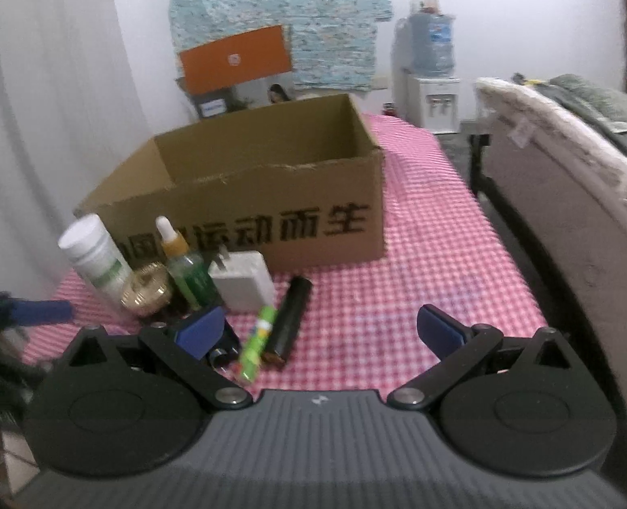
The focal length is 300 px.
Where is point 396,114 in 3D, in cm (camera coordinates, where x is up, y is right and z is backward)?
(82.8, 49.1, -161.5)

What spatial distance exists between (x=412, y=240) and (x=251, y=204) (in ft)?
0.518

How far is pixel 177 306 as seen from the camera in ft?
0.843

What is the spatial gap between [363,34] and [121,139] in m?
1.494

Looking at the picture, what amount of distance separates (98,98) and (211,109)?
721 mm

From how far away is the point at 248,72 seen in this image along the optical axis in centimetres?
102.9

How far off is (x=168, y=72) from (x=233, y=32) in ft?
1.516

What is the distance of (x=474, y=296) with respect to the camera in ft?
0.733

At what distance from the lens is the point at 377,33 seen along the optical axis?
4.629ft

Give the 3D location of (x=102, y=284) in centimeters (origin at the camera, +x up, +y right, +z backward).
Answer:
(-3.0, -19.6, -23.0)

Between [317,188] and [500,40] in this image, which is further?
[500,40]

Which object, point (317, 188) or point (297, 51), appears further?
point (297, 51)

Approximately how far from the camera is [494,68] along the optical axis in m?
1.397

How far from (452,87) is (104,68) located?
6.179 ft

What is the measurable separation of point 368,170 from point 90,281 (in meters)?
0.262

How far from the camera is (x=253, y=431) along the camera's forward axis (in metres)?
0.049

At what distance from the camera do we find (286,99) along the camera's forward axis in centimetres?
113.3

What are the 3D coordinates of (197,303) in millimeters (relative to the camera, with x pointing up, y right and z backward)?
(-44, -103, -252)

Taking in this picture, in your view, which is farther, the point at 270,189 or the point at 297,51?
the point at 297,51

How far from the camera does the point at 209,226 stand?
0.251 metres

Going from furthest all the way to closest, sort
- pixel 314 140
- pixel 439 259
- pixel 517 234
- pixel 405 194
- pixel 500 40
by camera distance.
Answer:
pixel 500 40 > pixel 517 234 > pixel 314 140 > pixel 405 194 > pixel 439 259

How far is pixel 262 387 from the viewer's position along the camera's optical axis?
0.652 ft

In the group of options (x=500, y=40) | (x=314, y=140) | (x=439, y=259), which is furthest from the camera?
(x=500, y=40)
